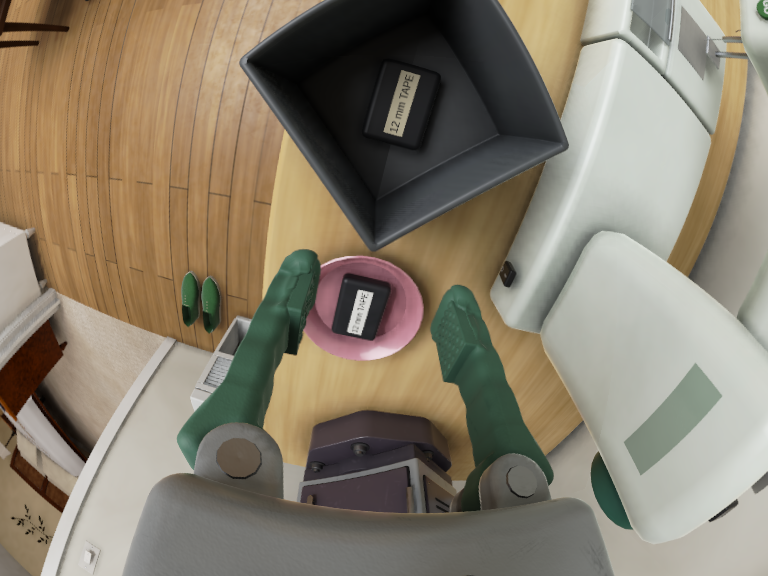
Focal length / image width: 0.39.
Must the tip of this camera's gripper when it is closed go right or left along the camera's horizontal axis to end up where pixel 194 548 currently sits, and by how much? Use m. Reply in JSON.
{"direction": "left", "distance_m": 0.023}

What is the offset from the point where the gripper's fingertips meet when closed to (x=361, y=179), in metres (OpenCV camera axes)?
(-0.016, -0.092, 0.093)

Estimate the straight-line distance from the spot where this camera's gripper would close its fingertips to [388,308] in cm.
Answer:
16.0

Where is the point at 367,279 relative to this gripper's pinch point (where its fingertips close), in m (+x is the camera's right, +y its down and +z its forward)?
(-0.013, -0.012, 0.133)

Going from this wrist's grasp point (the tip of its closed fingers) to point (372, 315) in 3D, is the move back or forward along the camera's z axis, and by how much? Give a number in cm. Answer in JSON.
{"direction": "forward", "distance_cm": 14.4}

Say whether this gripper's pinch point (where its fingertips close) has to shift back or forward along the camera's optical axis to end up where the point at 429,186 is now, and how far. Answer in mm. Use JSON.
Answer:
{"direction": "forward", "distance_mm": 55}

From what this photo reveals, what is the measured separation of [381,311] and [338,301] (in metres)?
0.041

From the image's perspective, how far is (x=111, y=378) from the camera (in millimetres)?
1558

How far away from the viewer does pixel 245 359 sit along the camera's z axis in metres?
0.072

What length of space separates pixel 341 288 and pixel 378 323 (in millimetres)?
51

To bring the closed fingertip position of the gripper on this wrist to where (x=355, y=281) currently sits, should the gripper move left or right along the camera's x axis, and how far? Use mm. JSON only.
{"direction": "left", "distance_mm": 23}

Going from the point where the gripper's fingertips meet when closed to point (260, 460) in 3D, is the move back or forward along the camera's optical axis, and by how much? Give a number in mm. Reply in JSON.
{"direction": "back", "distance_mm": 88}

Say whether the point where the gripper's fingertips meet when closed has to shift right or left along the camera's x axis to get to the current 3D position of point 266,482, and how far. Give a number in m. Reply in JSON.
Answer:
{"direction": "left", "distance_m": 0.020}

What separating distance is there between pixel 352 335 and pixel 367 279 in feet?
0.202

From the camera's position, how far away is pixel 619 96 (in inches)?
5.47

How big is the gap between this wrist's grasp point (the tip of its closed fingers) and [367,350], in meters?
0.185

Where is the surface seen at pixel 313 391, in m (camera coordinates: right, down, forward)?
(-0.092, 0.135, 0.364)

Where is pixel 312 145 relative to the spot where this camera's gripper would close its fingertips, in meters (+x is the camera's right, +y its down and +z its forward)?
(-0.035, -0.078, 0.004)

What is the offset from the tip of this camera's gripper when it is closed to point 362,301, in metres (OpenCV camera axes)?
(-0.017, 0.008, 0.135)

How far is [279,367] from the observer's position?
342 millimetres
